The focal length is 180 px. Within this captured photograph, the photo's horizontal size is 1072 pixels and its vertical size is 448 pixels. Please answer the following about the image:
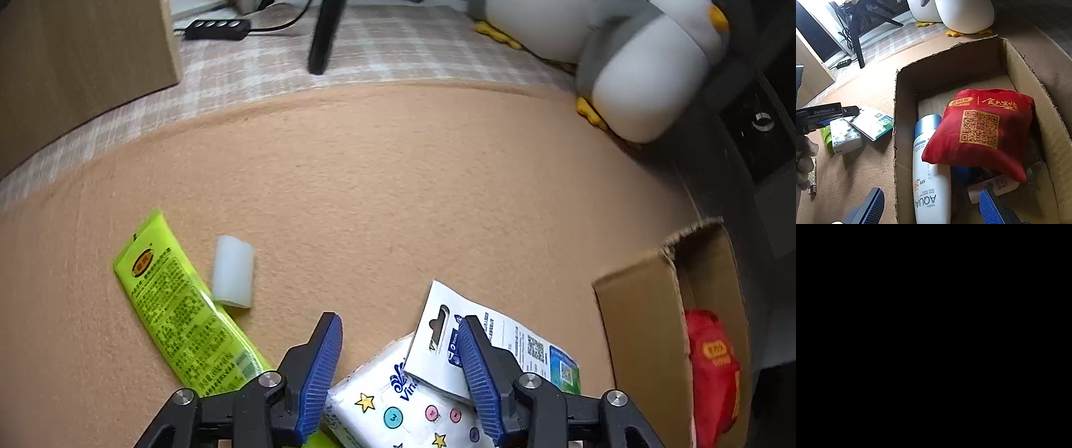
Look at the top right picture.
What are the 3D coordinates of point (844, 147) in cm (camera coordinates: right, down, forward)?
(-16.3, 5.9, 29.1)

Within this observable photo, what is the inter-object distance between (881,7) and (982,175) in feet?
1.953

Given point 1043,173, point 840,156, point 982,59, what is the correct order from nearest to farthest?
point 1043,173, point 982,59, point 840,156

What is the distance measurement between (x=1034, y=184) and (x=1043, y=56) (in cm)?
22.7

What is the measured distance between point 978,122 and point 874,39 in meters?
0.516

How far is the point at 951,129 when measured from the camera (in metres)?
0.170

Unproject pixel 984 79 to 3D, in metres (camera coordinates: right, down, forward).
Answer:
(0.078, -0.052, 0.274)

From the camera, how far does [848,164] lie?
288 mm

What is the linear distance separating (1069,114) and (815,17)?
0.662m

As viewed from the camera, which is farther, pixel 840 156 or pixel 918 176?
pixel 840 156

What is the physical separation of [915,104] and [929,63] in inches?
2.73

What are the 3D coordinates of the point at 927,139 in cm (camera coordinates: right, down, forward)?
(-0.8, 3.1, 20.6)

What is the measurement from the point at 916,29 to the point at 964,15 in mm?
199

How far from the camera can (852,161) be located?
0.289 meters

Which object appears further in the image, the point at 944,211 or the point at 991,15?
the point at 991,15

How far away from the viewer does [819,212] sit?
0.253m

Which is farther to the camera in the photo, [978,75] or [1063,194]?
[978,75]

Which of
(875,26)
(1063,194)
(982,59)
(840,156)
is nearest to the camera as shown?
(1063,194)

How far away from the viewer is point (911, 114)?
0.262 m

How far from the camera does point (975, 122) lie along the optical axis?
0.165m

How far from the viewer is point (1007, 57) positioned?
0.800 ft

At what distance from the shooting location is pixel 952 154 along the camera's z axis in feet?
0.529

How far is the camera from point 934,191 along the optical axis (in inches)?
6.23
